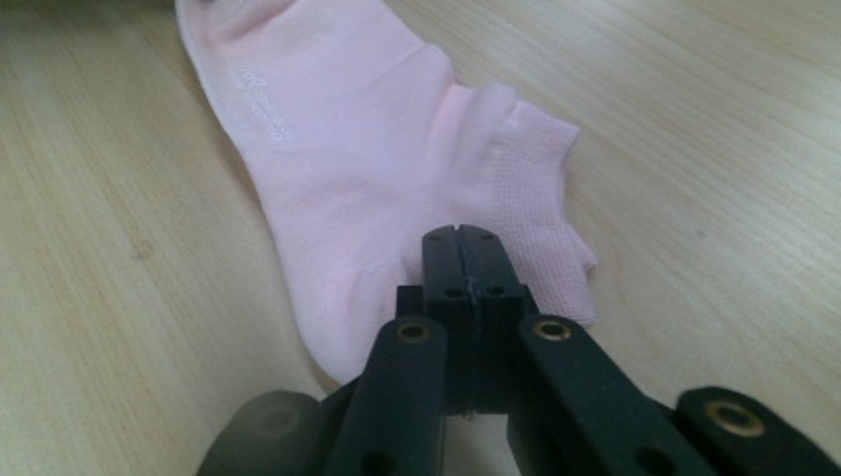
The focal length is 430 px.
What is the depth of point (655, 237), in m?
0.131
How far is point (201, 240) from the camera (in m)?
0.120
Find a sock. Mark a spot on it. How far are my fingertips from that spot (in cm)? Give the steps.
Where the fingertips would meet: pixel (453, 262), depth ≈ 11.2 cm
Sock: pixel (389, 153), depth ≈ 12.1 cm
Forward = object depth − fingertip depth = 12.1 − 11.2 = 0.9 cm
Right of the fingertips ≈ -1.7 cm
Down from the fingertips ≈ -3.0 cm
Total distance = √(forward² + right² + down²) = √(0.9² + (-1.7)² + (-3.0)²) = 3.6 cm
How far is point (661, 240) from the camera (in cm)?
13.0
